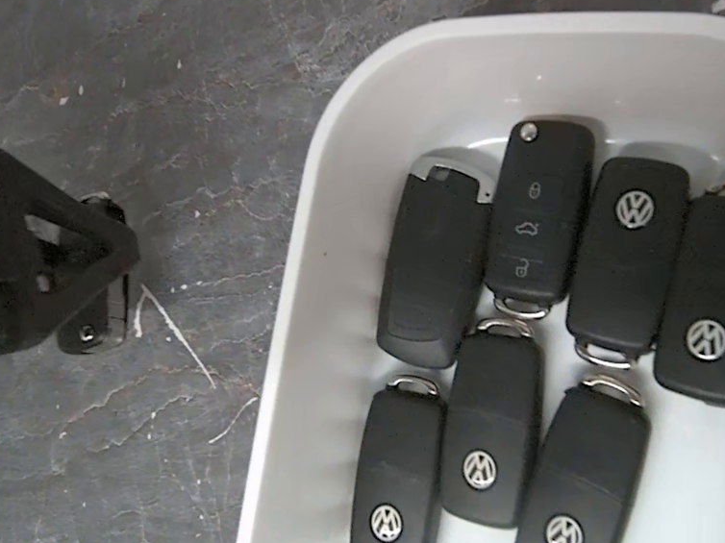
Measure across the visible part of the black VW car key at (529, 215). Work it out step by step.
Real size ~ 3.2 cm
Edges: (493, 208), (579, 225)
Size in pixels = sqrt((579 - 493)**2 + (225 - 208)**2) = 88 px
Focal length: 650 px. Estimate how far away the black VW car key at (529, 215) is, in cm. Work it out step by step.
Distance = focal length * real size / size in pixels = 650 * 3.2 / 88 = 23.6 cm
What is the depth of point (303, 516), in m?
0.233
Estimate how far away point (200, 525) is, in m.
0.299
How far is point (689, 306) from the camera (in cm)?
21.3
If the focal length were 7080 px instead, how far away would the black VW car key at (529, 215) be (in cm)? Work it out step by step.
Distance = focal length * real size / size in pixels = 7080 * 3.2 / 88 = 257.5 cm
